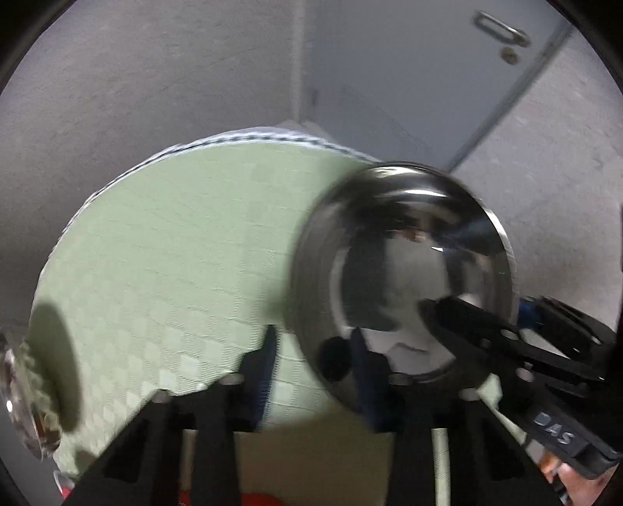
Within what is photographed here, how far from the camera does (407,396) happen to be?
2.56 inches

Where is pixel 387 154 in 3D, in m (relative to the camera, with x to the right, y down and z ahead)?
(0.300, -0.444, 0.846)

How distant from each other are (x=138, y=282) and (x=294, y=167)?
18.9cm

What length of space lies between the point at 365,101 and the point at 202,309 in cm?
89.8

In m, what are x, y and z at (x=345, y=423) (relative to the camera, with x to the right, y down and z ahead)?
(0.029, 0.135, 0.175)

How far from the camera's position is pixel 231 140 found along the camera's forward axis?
0.220 metres

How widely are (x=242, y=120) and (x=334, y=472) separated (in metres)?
1.199

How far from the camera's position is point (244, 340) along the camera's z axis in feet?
0.618

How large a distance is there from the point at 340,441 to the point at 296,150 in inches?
10.95

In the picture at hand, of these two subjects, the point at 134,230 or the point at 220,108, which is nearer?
the point at 134,230

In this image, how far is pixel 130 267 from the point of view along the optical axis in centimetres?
19.1

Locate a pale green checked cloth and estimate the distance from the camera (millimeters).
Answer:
(156, 273), 193 millimeters

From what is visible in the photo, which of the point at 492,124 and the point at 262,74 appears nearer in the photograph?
the point at 492,124

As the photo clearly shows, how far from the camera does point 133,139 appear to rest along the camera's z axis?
0.614m

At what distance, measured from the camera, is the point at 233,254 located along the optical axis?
19.8cm

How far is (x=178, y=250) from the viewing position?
0.198 m

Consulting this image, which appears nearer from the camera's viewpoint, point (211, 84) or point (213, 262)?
point (213, 262)

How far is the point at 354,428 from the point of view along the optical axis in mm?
173

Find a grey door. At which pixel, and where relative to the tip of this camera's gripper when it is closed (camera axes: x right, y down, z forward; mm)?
(389, 78), offset (248, -632, 427)
